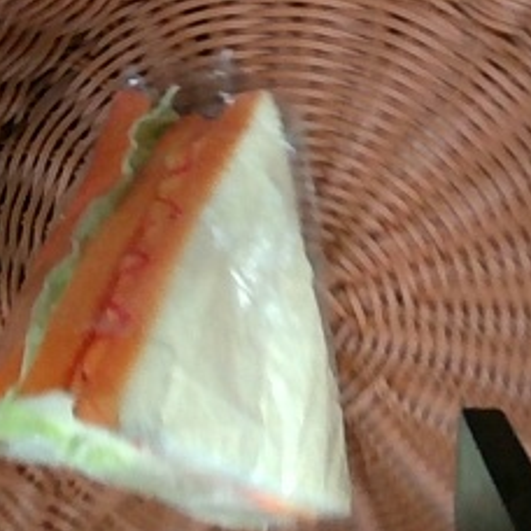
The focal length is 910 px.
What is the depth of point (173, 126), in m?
0.267
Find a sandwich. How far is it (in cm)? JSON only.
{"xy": [161, 371], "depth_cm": 19.0}
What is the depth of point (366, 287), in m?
0.290
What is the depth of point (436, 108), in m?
0.280
